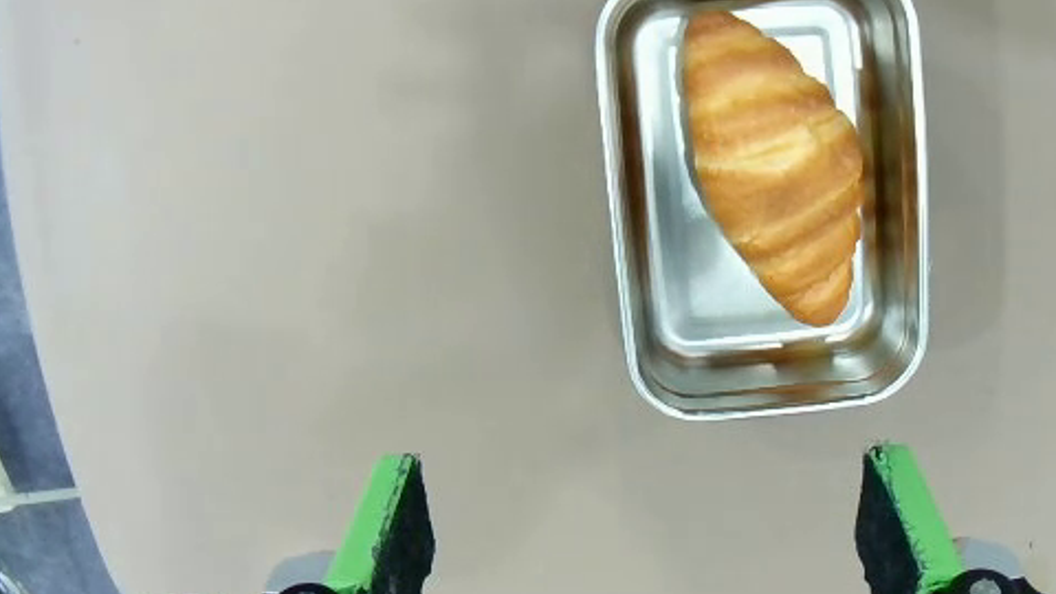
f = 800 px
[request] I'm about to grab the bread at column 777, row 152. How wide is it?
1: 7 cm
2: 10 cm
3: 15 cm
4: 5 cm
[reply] 1
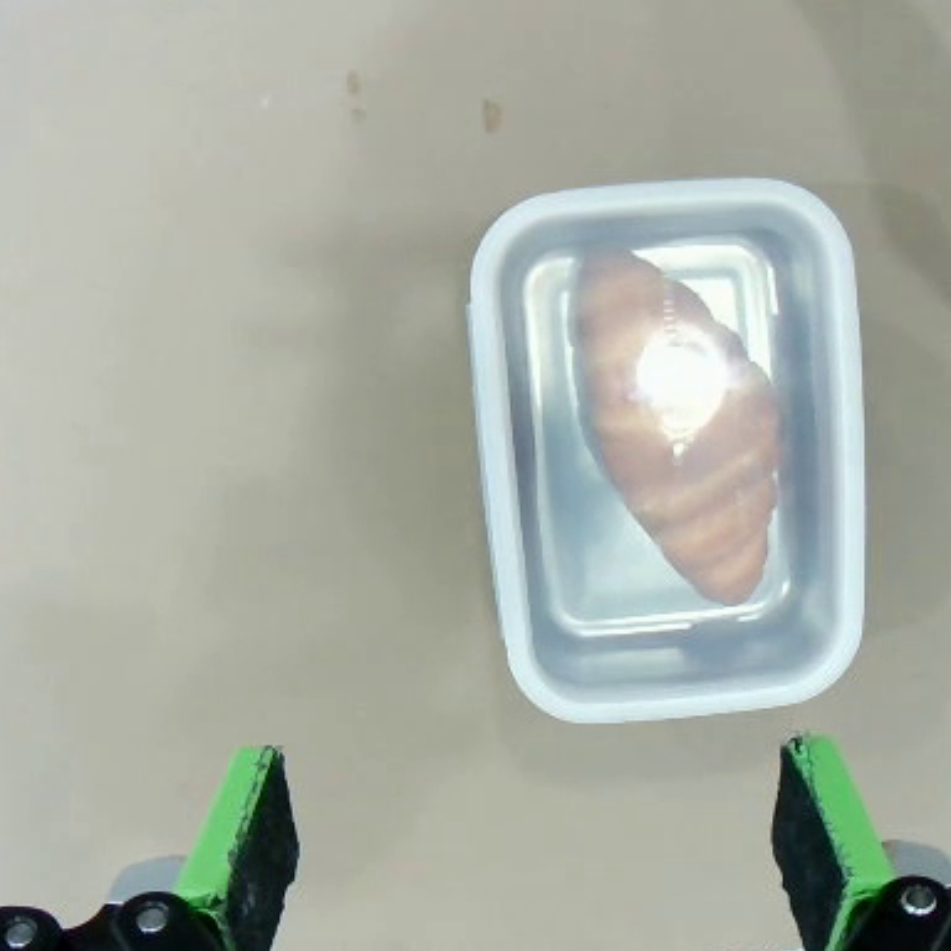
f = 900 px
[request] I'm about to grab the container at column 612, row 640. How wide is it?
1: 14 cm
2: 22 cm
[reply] 1
